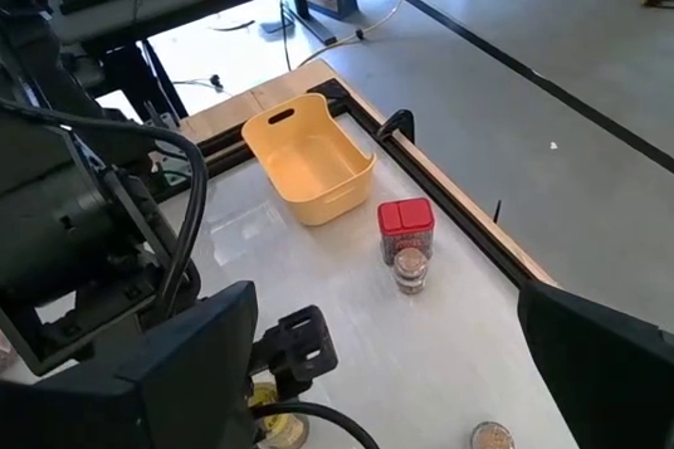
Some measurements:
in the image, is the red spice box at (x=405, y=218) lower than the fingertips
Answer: no
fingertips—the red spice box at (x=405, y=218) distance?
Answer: 15.4 inches
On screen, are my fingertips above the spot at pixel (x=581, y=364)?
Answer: yes
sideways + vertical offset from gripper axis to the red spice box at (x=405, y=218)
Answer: 2.2 inches to the right, 4.3 inches down
